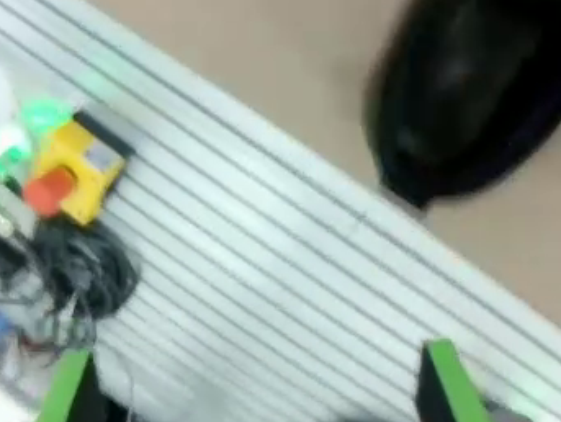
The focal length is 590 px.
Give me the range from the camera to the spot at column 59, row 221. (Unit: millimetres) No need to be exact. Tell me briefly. Approximately 633 mm.
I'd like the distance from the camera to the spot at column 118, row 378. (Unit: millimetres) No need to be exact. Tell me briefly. About 796 mm.
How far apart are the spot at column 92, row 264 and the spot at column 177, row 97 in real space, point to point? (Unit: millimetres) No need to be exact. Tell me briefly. Around 240 mm, point to point.
